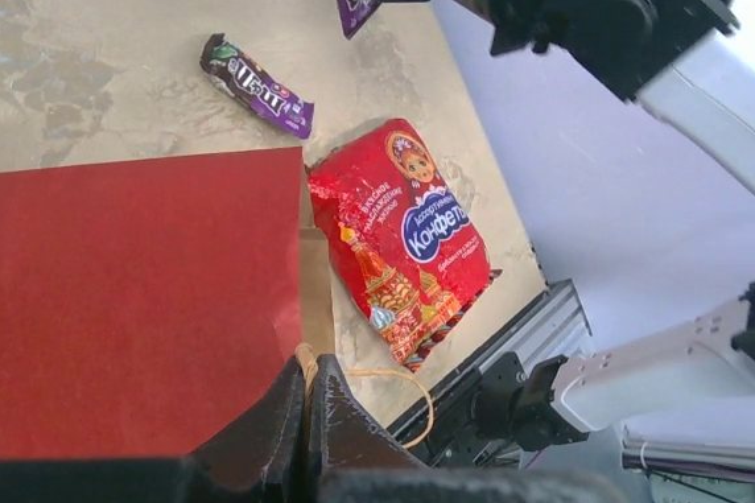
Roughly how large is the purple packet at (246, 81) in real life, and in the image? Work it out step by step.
Actual span ≈ 13.0 cm
Opposite edges: (203, 47), (311, 131)
Apparent span = √((311 − 203)² + (131 − 47)²) = 137 px
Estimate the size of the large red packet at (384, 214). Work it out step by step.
Actual span ≈ 21.9 cm
Opposite edges: (343, 148), (451, 322)
Apparent span = √((451 − 343)² + (322 − 148)²) = 205 px
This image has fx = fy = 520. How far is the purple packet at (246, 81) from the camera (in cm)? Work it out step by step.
Depth = focal length × actual span / apparent span = 520 × 13.0 / 137 = 49.3 cm
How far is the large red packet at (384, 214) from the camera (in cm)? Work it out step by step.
Depth = focal length × actual span / apparent span = 520 × 21.9 / 205 = 55.6 cm
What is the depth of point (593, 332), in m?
0.826
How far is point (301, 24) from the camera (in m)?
0.587
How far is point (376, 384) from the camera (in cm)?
56.8
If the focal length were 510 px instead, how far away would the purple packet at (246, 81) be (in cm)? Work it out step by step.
Depth = focal length × actual span / apparent span = 510 × 13.0 / 137 = 48.4 cm
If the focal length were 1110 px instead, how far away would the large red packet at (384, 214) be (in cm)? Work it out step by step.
Depth = focal length × actual span / apparent span = 1110 × 21.9 / 205 = 118.6 cm
